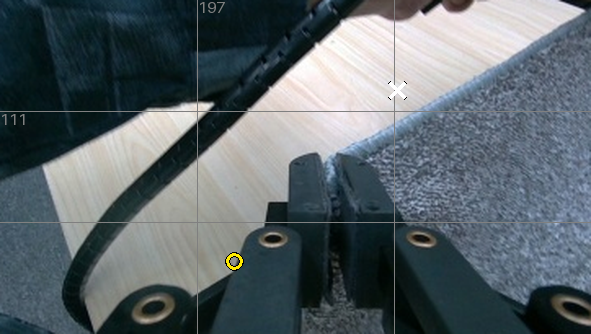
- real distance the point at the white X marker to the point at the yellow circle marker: 21.9 cm.
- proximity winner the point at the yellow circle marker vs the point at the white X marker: The point at the yellow circle marker.
